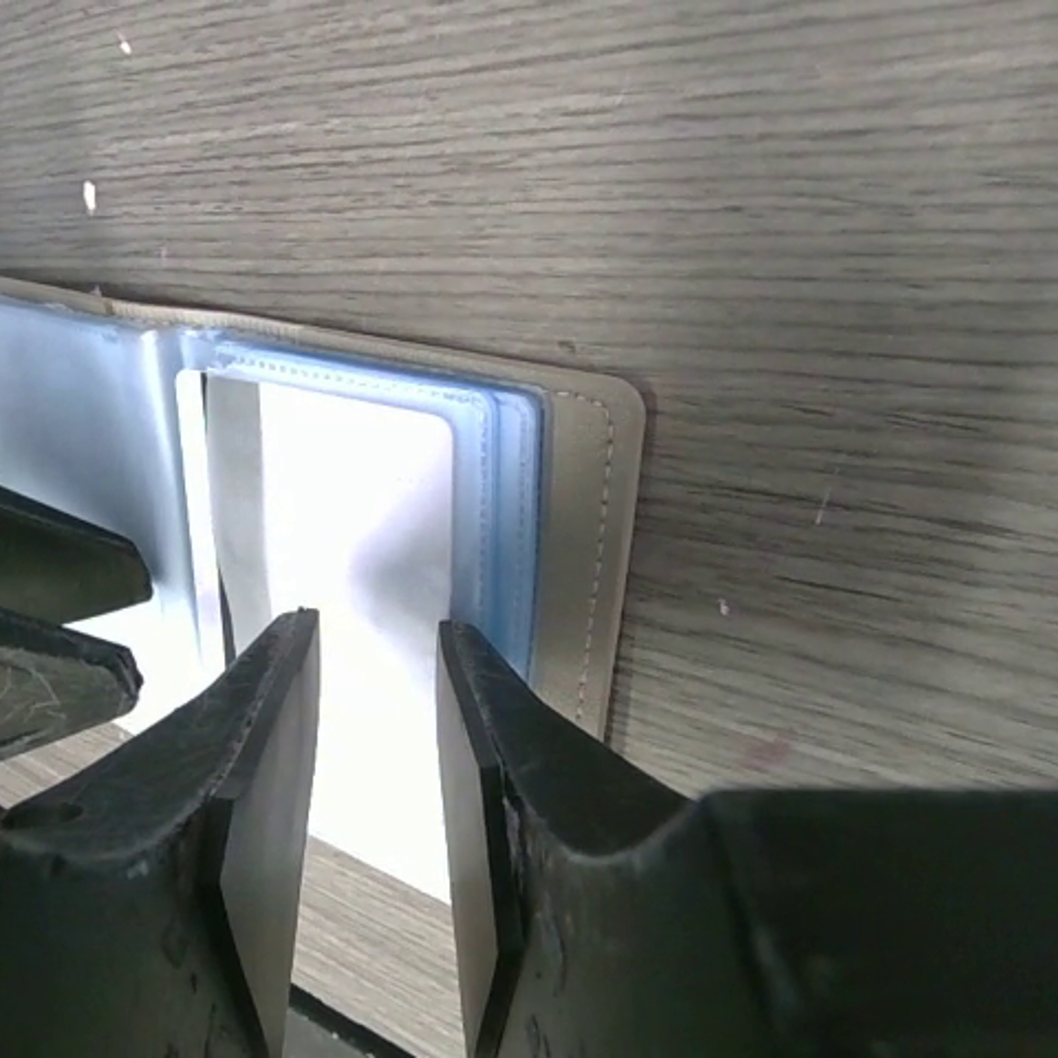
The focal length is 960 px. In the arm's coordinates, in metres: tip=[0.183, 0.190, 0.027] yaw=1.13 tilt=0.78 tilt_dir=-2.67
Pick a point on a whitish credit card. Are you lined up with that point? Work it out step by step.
Whitish credit card: at (342, 486)
Where the gripper would land, going straight down: (409, 614)
Gap right in the picture: about -0.013 m
Gap up in the picture: about 0.020 m
Picture right, in the arm's axes = (cos(yaw), sin(yaw)) = (cos(1.13), sin(1.13)) = (0.427, 0.904)
Picture up, in the arm's axes = (-sin(yaw), cos(yaw)) = (-0.904, 0.427)
Move = gap right * picture right + gap up * picture up = -0.013 * (0.427, 0.904) + 0.020 * (-0.904, 0.427) = (-0.024, -0.003) m
Target = tip + move = (0.183, 0.190) + (-0.024, -0.003) = (0.159, 0.187) m
Length of the move = sqrt((-0.024)^2 + (-0.003)^2) = 0.024 m
Lined up (within 0.02 m)? 0.024 >= 0.02, so no
